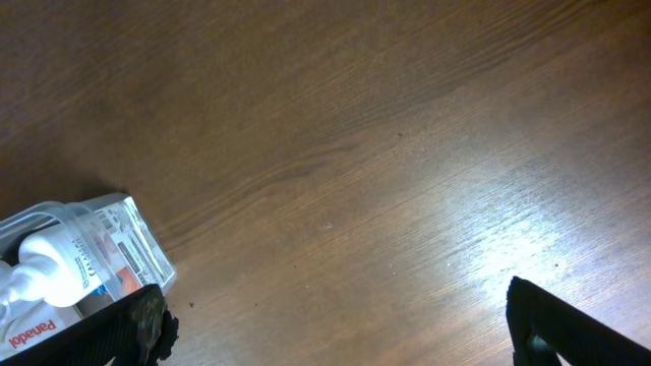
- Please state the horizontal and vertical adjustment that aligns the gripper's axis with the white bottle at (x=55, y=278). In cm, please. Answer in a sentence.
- Move the gripper 20.1 cm to the left and 9.6 cm down.
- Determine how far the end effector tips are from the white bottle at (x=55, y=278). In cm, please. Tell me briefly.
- About 25.3 cm from the white bottle at (x=55, y=278).
